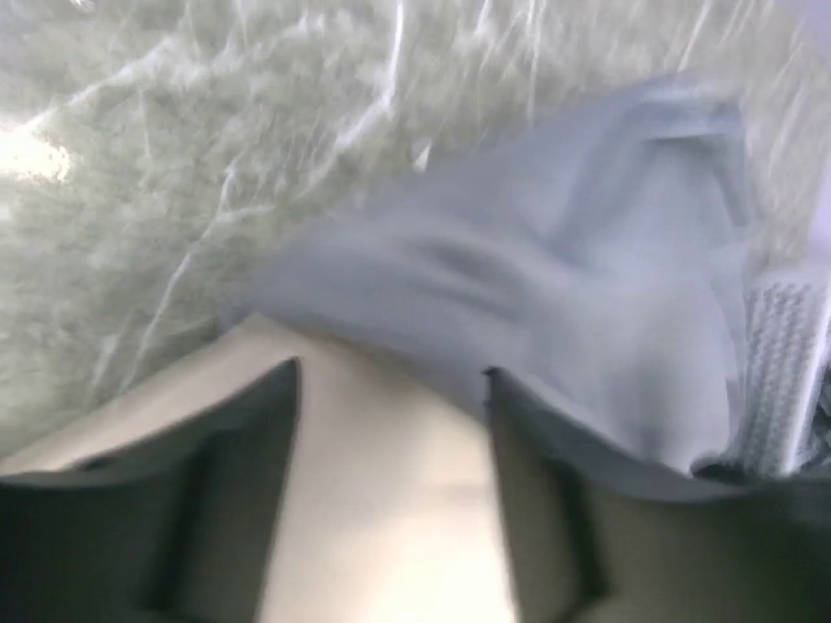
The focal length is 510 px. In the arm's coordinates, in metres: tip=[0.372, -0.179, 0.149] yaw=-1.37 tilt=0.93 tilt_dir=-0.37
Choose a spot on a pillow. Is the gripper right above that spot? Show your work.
Pillow: at (390, 506)
Where the gripper would land: (247, 317)
Error right in the picture ≈ 0.037 m
Error up in the picture ≈ -0.079 m
Picture right, in the arm's axes = (cos(yaw), sin(yaw)) = (cos(-1.37), sin(-1.37)) = (0.199, -0.980)
Picture up, in the arm's axes = (-sin(yaw), cos(yaw)) = (0.980, 0.199)
Move = error right × picture right + error up × picture up = 0.037 × (0.199, -0.980) + (-0.079) × (0.980, 0.199) = (-0.070, -0.052) m
Goal = tip + move = (0.372, -0.179) + (-0.070, -0.052) = (0.302, -0.231) m
Distance to move = √((-0.070)² + (-0.052)²) = 0.087 m
Lined up (within 0.02 m)? 0.087 ≥ 0.02, so no
